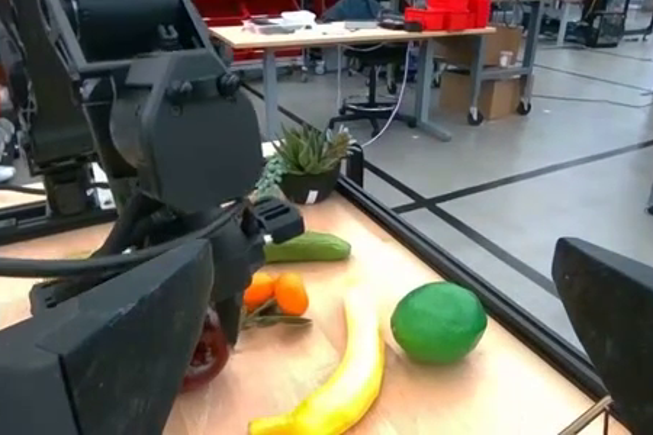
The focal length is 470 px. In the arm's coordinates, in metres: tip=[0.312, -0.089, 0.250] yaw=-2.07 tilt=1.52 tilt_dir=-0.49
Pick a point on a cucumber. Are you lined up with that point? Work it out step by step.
Cucumber: at (305, 250)
Where the gripper would land, going straight down: below the image
Gap right in the image ≈ -0.052 m
Gap up in the image ≈ 0.374 m
Image right, in the arm's axes = (cos(yaw), sin(yaw)) = (cos(-2.07), sin(-2.07)) = (-0.479, -0.878)
Image up, in the arm's axes = (-sin(yaw), cos(yaw)) = (0.878, -0.479)
Move = gap right · image right + gap up · image up = -0.052 · (-0.479, -0.878) + 0.374 · (0.878, -0.479) = (0.353, -0.133) m
Goal = tip + move = (0.312, -0.089) + (0.353, -0.133) = (0.665, -0.222) m
Length of the move = √(0.353² + (-0.133)²) = 0.377 m
Lined up (within 0.02 m)? 0.377 ≥ 0.02, so no
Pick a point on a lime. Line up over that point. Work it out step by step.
Lime: at (441, 322)
Where the gripper would land, going straight down: below the image
Gap right in the image ≈ 0.074 m
Gap up in the image ≈ 0.218 m
Image right, in the arm's axes = (cos(yaw), sin(yaw)) = (cos(-2.07), sin(-2.07)) = (-0.479, -0.878)
Image up, in the arm's axes = (-sin(yaw), cos(yaw)) = (0.878, -0.479)
Move = gap right · image right + gap up · image up = 0.074 · (-0.479, -0.878) + 0.218 · (0.878, -0.479) = (0.156, -0.169) m
Goal = tip + move = (0.312, -0.089) + (0.156, -0.169) = (0.468, -0.258) m
Length of the move = √(0.156² + (-0.169)²) = 0.230 m
Lined up before the move (within 0.02 m)? 0.230 ≥ 0.02, so no
